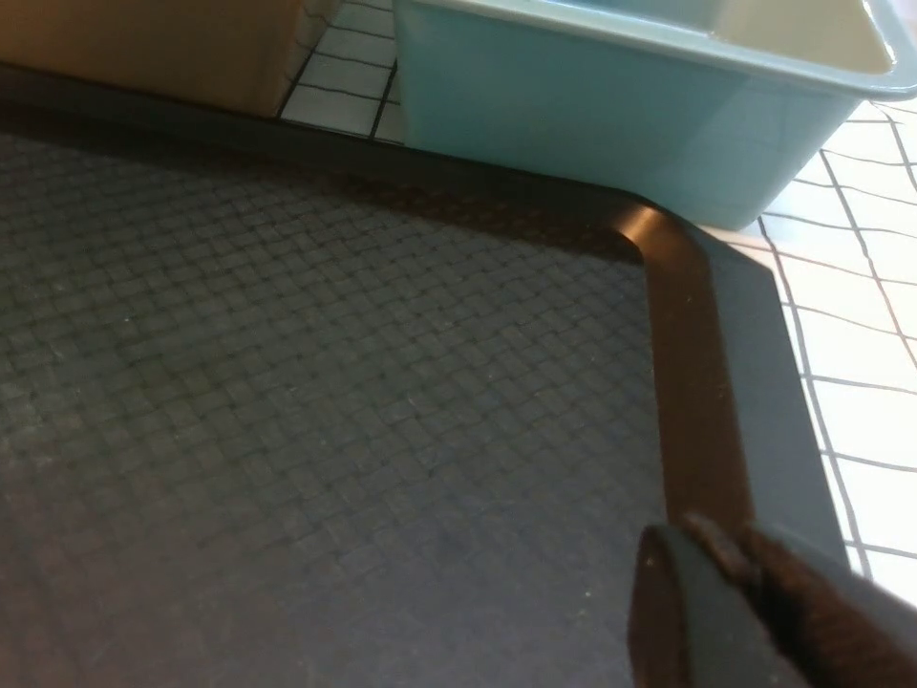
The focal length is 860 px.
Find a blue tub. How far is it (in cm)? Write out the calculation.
Pixel: (589, 123)
Edge pixels: (405, 115), (849, 115)
Size in the image = 849 - 405 = 444 px
True size ≈ 17.1 cm
Depth = focal length × true size / size in the image = 860 × 17.1 / 444 = 33.1 cm
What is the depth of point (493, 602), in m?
0.236
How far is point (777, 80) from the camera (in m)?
0.308
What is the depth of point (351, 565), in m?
0.240
